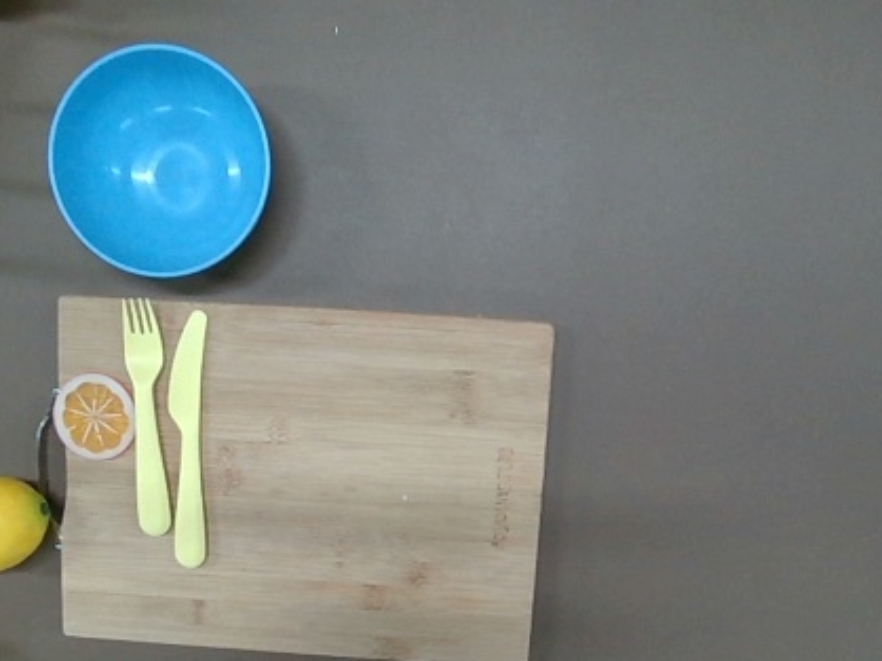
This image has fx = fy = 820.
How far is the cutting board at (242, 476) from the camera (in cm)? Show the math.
Actual span ≈ 32.4 cm
Opposite edges: (66, 465), (541, 496)
Span in the image = sqrt((541 - 66)^2 + (496 - 465)^2) = 476 px
Distance = focal length * actual span / span in the image = 820 * 32.4 / 476 = 55.8 cm
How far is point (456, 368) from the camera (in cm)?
53.7
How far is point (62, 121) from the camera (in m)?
0.48
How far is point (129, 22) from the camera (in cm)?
52.6
